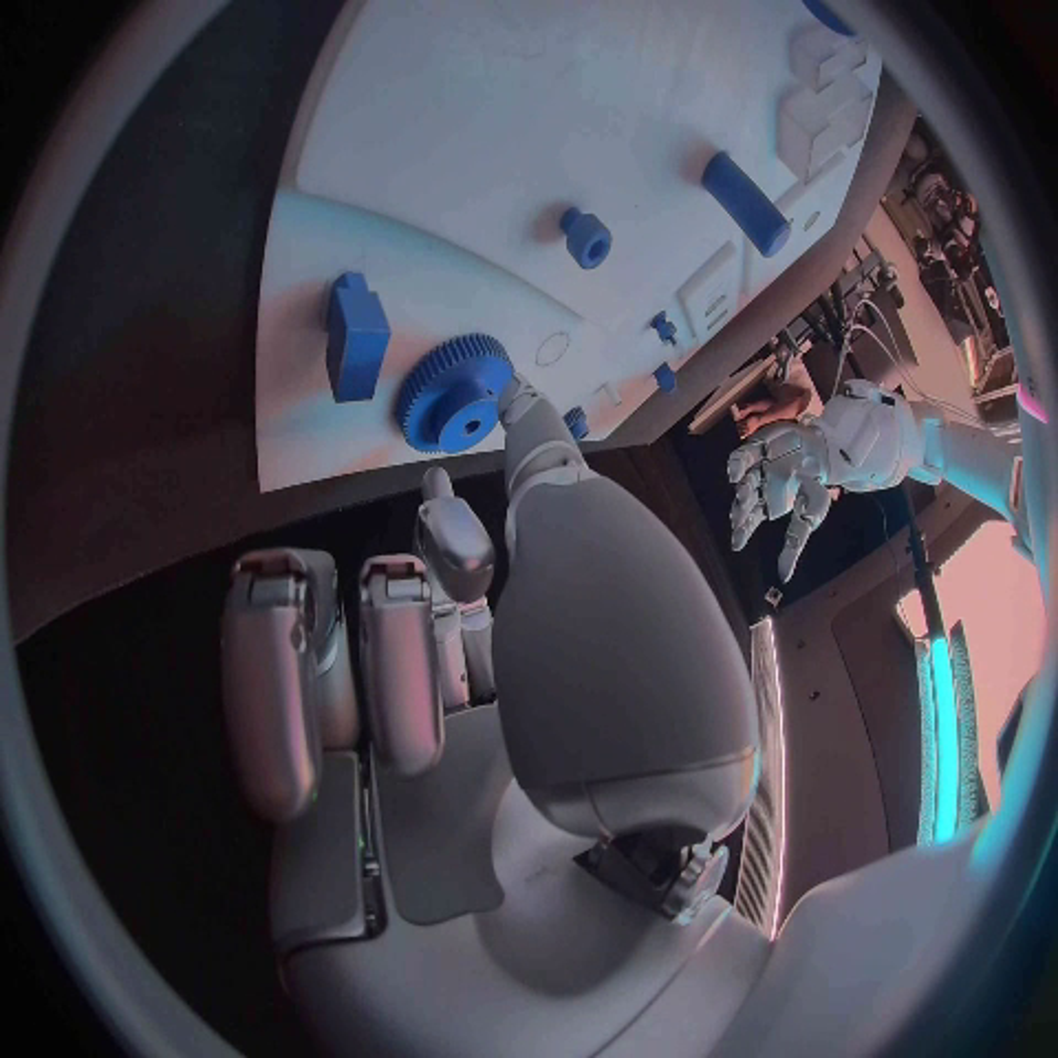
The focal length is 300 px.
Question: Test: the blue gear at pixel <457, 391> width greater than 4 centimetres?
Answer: Yes.

